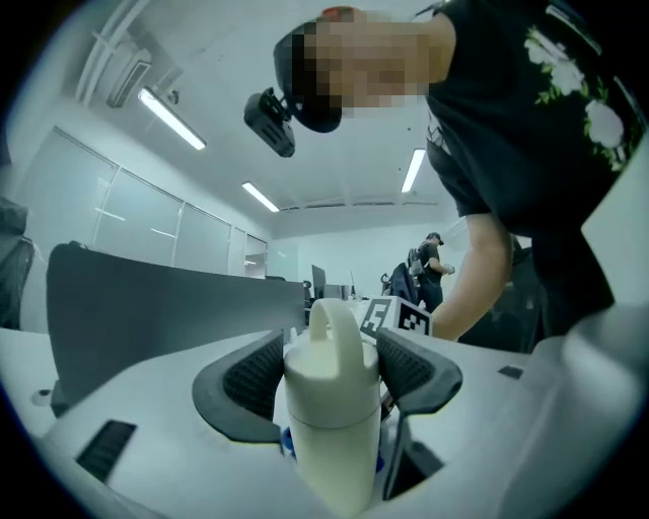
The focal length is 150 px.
Q: Answer this for the image: the surface at 374,249 closer to the camera than the surface at 313,276?
A: no
Q: what is distance of the surface at 264,192 to the camera
(Unit: cm) Round it. Say it as you would aloud.
A: three hundred seventy-eight centimetres
Q: Which sits in front relative to the camera, the surface at 284,169 or the surface at 436,204?
A: the surface at 284,169
Q: For this image, determine the depth of the surface at 450,199. (Unit: cm) Round it. Say it as you would aloud.
A: three hundred thirty-one centimetres
Q: How far does the camera sit from the surface at 283,253? (Unit: cm) Round it. Say it as you would aloud.
A: four hundred thirty-five centimetres
Q: how far is the surface at 374,249 from the surface at 450,199 in real life
(Unit: cm) Round it. Say it as you would aloud.
A: two hundred fifty-four centimetres
